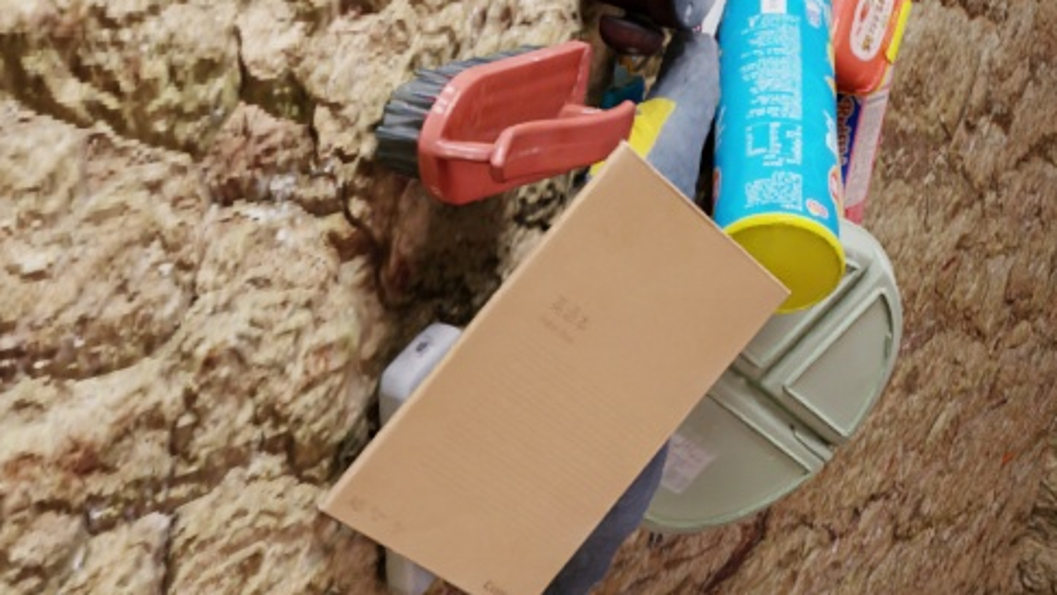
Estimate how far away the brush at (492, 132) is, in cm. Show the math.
Edges: (400, 170), (625, 101)
Real size across the line of sight ≈ 10.3 cm
Size in the image = sqrt((625 - 400)^2 + (170 - 101)^2) = 235 px
Focal length ≈ 2000 px
Distance from the camera = focal length * real size / size in the image = 2000 * 10.3 / 235 = 87.7 cm
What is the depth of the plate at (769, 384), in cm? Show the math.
Edges: (882, 247), (652, 531)
Real size across the line of sight ≈ 21.5 cm
Size in the image = sqrt((882 - 652)^2 + (531 - 247)^2) = 365 px
Distance from the camera = focal length * real size / size in the image = 2000 * 21.5 / 365 = 117.8 cm
